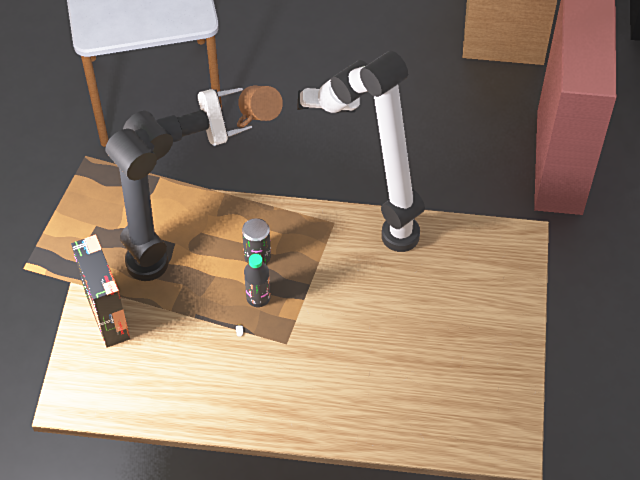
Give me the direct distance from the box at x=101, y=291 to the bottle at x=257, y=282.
About 1.2 feet apart.
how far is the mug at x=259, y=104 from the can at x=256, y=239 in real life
They're about 1.1 feet apart.
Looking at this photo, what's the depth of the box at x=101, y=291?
The camera is 9.5 feet from the box at x=101, y=291.
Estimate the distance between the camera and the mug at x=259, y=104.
The mug at x=259, y=104 sits about 9.8 feet away.
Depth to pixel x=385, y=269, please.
Pixel x=385, y=269 sits about 10.5 feet away.
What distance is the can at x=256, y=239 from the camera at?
10.2 feet from the camera.
